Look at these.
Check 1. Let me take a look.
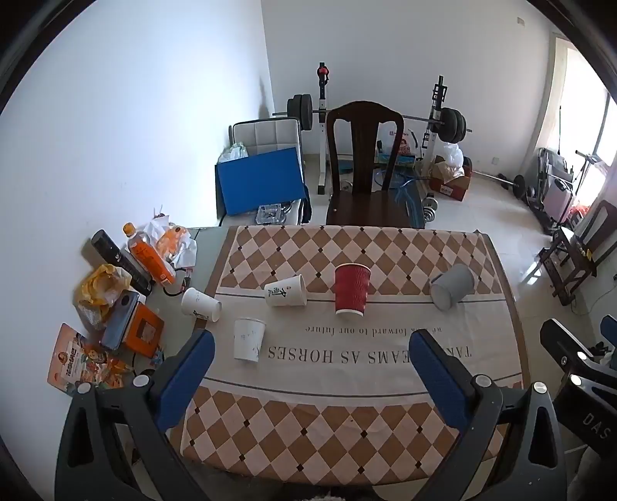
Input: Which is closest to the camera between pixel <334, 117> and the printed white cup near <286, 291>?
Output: I'd say the printed white cup near <286, 291>.
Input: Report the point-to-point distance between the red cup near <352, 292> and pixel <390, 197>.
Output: I'd say 1.005 m.
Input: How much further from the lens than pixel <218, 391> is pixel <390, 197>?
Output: It's 0.877 m farther away.
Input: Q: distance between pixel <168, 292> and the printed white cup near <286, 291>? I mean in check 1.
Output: roughly 0.377 m
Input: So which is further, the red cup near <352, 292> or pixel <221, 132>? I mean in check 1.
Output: It's pixel <221, 132>.
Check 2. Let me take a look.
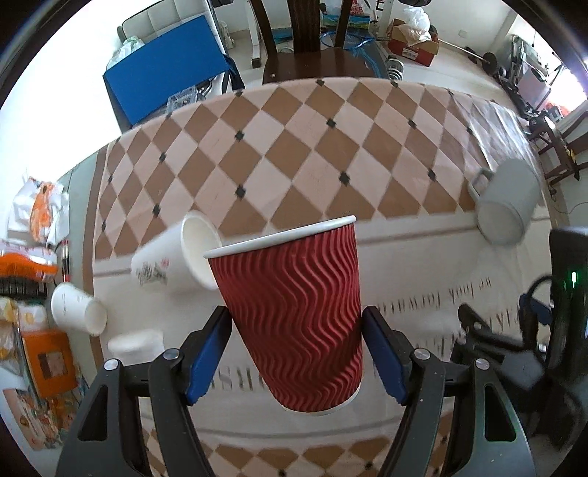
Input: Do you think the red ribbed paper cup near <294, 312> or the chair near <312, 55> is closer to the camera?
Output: I'd say the red ribbed paper cup.
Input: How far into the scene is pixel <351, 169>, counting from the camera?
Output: It's roughly 0.248 m from the lens.
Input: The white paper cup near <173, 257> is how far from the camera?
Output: Maybe 0.175 m.
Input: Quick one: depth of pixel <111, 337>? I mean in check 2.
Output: Depth: 0.235 m.
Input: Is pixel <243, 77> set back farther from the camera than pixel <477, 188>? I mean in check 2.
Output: yes
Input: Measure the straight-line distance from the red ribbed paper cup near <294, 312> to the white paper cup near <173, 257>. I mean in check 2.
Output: My estimate is 0.139 m.
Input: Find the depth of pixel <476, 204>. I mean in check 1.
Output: It's about 1.856 m away.
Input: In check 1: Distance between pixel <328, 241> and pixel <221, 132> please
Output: 0.929 m or so.
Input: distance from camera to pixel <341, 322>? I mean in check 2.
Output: It's roughly 0.093 m from the lens.
